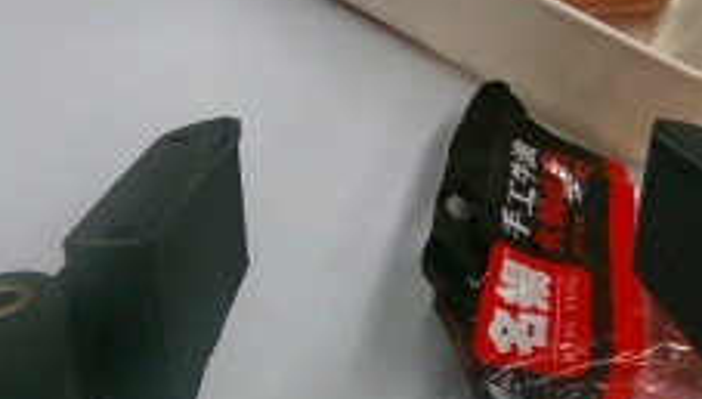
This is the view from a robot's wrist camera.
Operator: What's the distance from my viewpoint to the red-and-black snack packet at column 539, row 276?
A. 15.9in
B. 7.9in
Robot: B
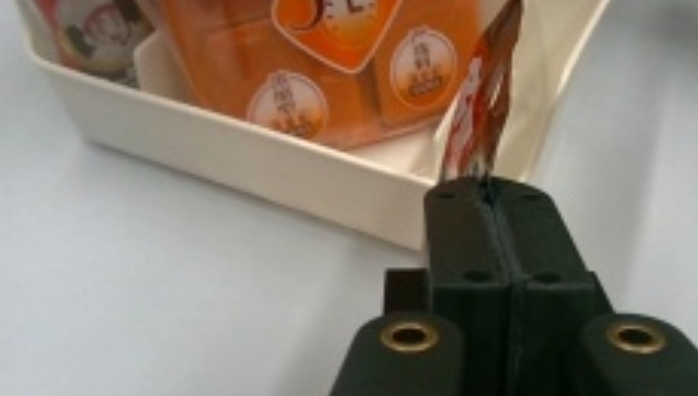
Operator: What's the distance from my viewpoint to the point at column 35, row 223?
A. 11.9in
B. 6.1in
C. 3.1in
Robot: A
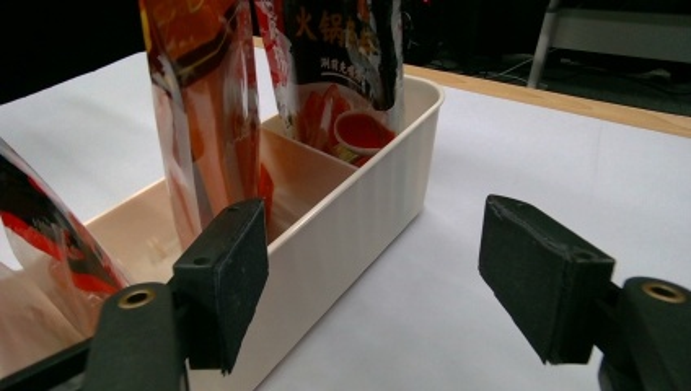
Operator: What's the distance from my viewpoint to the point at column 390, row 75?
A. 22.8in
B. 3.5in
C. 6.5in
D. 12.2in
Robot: C
